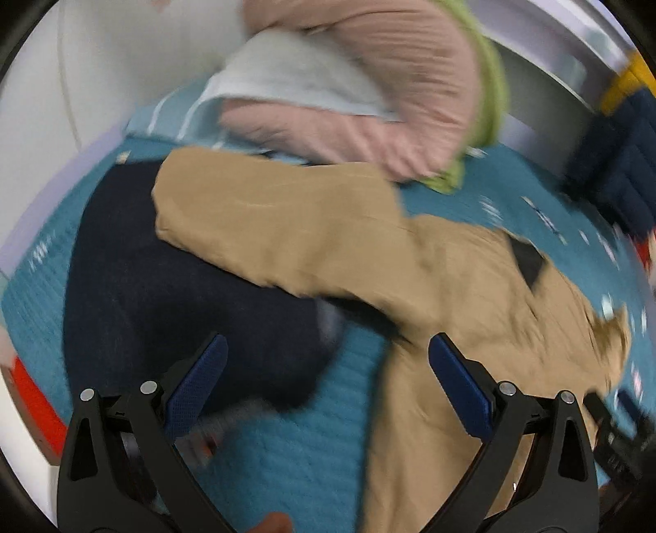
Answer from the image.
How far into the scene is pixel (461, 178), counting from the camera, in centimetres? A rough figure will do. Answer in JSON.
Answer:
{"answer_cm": 51}
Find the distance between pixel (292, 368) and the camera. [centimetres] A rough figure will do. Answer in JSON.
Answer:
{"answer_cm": 18}
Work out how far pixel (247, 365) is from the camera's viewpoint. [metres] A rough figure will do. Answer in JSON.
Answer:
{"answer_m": 0.17}
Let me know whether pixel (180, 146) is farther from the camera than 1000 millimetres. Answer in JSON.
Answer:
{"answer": false}
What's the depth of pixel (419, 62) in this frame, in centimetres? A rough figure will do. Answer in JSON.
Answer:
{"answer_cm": 28}
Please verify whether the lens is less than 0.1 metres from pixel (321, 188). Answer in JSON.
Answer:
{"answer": false}
